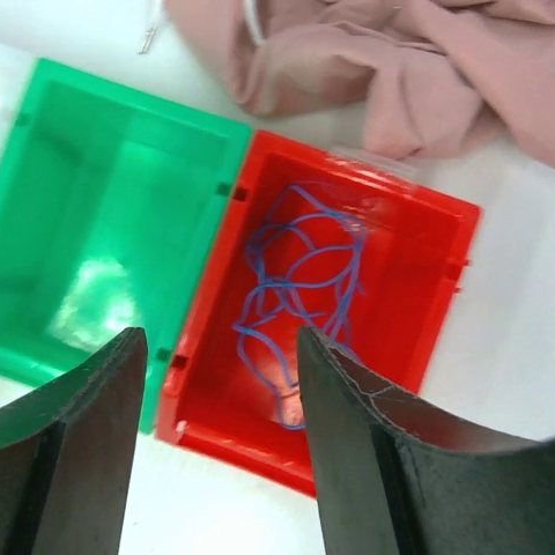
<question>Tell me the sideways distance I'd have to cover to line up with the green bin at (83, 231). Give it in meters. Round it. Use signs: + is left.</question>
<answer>0.09</answer>
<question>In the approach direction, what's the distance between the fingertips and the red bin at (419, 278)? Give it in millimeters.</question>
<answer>86</answer>
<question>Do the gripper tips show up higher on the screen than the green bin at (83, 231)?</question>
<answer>no</answer>
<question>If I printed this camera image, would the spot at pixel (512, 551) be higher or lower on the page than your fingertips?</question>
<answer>lower</answer>
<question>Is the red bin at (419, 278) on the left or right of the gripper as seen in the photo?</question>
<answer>right</answer>
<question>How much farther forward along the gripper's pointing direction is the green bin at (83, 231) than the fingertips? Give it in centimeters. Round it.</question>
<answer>15</answer>
